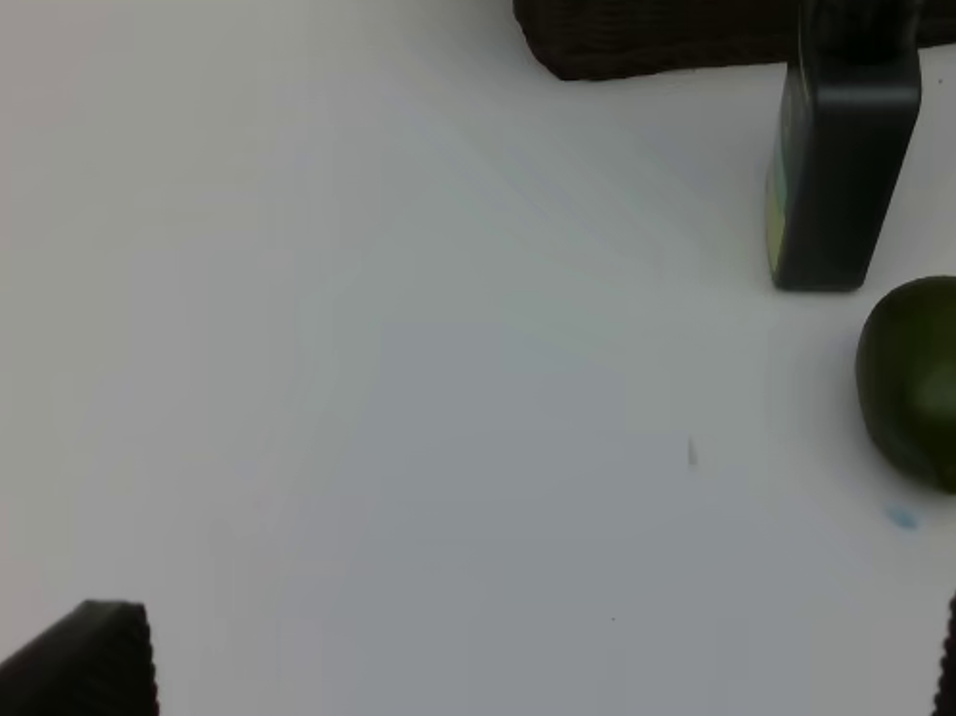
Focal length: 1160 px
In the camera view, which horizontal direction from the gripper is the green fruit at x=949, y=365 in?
right
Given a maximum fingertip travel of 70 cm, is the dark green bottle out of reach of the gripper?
no
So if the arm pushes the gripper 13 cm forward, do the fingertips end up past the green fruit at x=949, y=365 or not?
no
